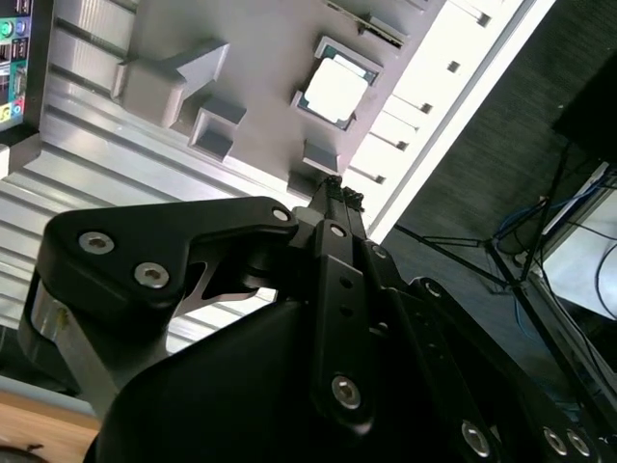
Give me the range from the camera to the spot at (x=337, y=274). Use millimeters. 96 millimeters.
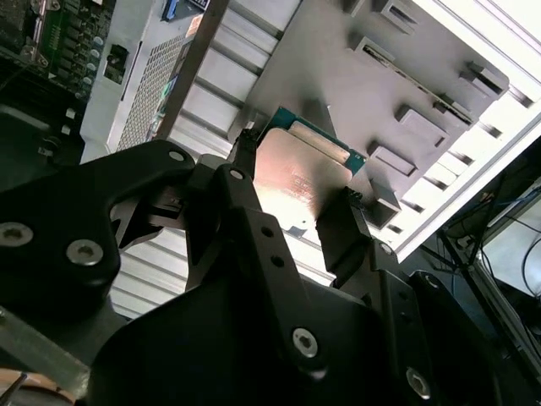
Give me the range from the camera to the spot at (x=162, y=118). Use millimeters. 342 millimeters.
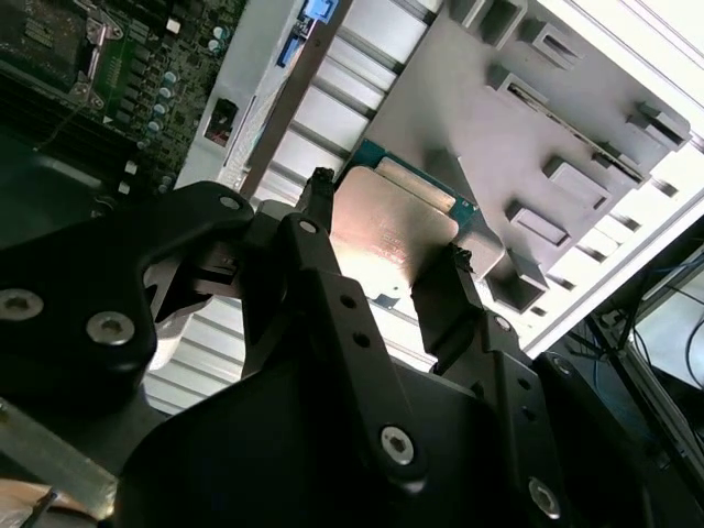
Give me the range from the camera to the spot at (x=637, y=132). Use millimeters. 340 millimeters.
